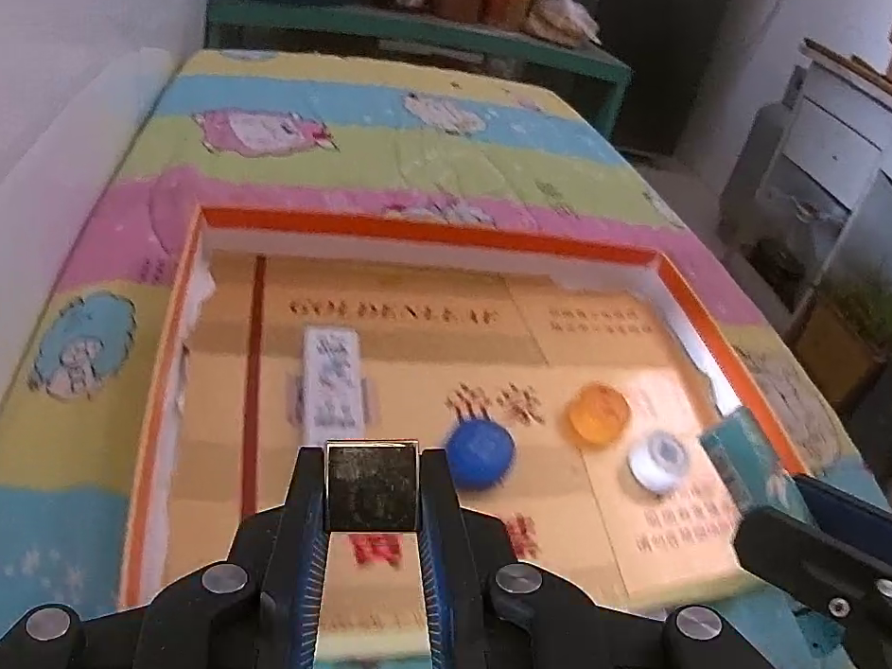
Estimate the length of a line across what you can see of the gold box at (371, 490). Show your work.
True size ≈ 1.9 cm
Edges: (371, 441), (371, 534)
Apparent size = 534 − 441 = 93 px
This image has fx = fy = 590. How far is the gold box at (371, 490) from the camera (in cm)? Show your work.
Distance from the camera = focal length × true size / apparent size = 590 × 1.9 / 93 = 12.1 cm
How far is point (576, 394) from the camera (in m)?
0.285
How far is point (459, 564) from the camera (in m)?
0.084
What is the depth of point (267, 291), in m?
0.312
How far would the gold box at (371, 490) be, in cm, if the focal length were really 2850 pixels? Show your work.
Distance from the camera = focal length × true size / apparent size = 2850 × 1.9 / 93 = 58.2 cm
